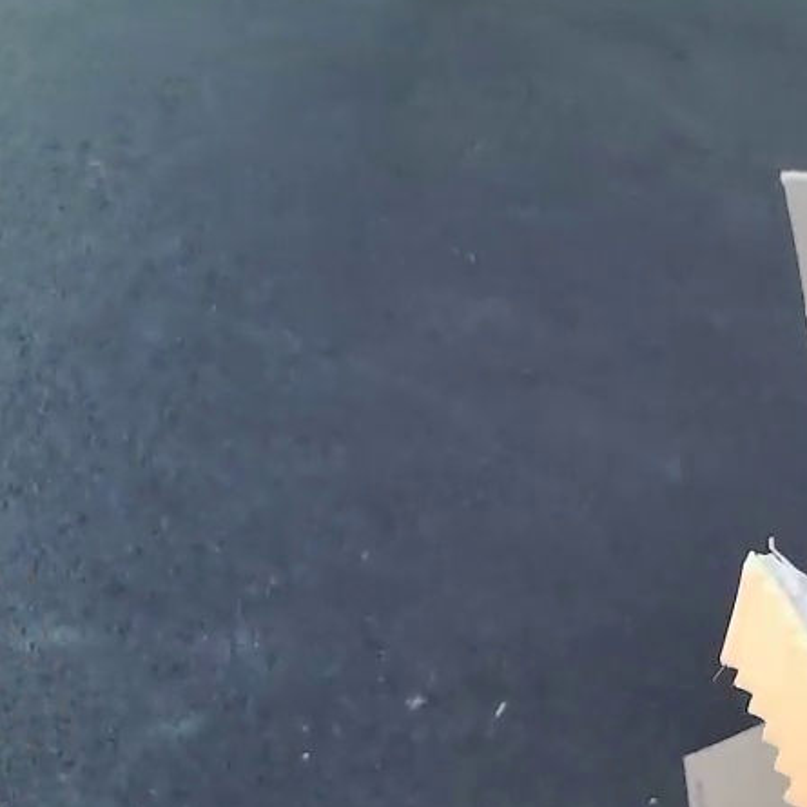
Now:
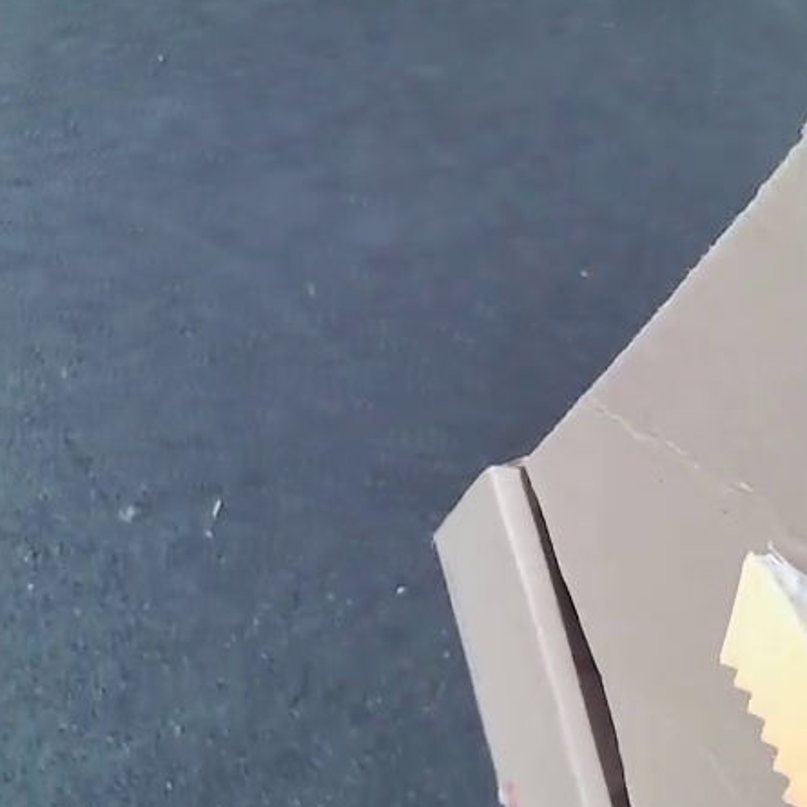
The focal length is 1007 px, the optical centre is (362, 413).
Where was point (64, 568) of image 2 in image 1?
[342, 745]
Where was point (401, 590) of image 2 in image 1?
[653, 801]
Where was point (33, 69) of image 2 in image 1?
[347, 237]
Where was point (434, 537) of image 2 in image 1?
[684, 759]
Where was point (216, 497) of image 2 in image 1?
[502, 699]
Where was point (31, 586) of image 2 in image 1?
[306, 756]
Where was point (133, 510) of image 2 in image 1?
[420, 700]
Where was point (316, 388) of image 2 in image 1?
[605, 610]
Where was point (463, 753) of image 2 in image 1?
out of view
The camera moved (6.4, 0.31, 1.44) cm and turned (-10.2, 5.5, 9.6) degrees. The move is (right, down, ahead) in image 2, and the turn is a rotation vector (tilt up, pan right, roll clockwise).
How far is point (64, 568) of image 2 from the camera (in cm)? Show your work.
Same point in image 1: (342, 745)
Lens distortion: too large to triangulate
Depth: about 27.1 cm
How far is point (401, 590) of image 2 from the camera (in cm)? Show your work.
Same point in image 1: (653, 801)
Lens distortion: too large to triangulate
Depth: about 27.7 cm
